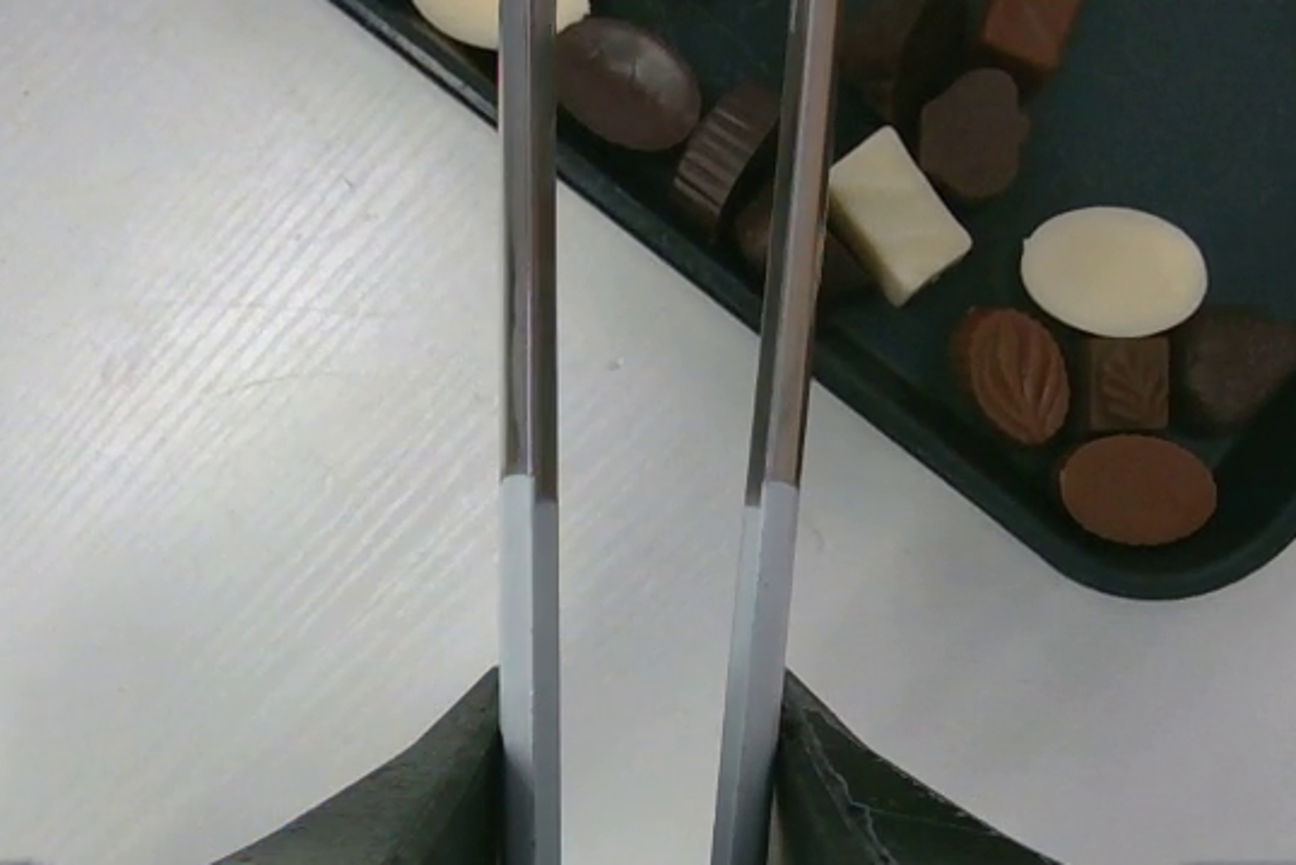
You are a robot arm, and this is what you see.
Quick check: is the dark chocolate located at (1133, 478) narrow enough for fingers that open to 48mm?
yes

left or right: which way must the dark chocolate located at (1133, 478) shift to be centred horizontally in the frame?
left

